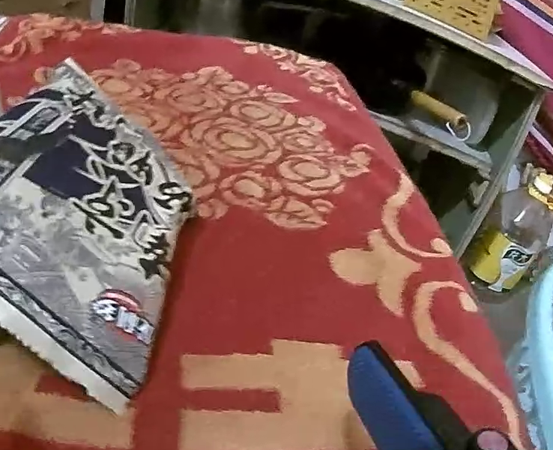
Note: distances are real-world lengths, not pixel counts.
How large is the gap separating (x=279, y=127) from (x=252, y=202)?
94mm

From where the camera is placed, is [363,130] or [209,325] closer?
[209,325]

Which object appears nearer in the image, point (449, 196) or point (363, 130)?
point (363, 130)

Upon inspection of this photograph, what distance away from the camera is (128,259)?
0.496ft

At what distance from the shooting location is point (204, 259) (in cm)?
20.2

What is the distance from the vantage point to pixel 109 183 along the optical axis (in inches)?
6.03

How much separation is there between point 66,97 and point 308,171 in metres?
0.161

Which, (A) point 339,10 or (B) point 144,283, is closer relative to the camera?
(B) point 144,283

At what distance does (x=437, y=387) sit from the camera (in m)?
0.181

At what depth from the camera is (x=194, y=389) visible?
0.151 m

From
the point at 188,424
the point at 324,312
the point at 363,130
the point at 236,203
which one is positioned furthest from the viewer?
the point at 363,130

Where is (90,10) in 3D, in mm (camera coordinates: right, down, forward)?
(-262, -323, 592)

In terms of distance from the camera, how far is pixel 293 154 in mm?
294

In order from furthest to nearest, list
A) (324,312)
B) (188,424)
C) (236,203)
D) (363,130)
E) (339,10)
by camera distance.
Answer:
1. (339,10)
2. (363,130)
3. (236,203)
4. (324,312)
5. (188,424)

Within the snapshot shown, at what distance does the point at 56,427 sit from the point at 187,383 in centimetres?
4.8

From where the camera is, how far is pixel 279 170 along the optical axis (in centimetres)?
27.4

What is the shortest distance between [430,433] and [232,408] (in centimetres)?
8.5

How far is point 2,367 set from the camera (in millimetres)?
130

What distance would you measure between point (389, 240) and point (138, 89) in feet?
0.663

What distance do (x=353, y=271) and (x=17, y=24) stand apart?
0.356 meters

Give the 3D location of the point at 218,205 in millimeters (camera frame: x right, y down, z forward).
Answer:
(-30, -10, 234)

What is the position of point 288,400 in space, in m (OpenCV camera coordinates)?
(0.007, 0.063, 0.159)

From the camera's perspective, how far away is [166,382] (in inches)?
5.88
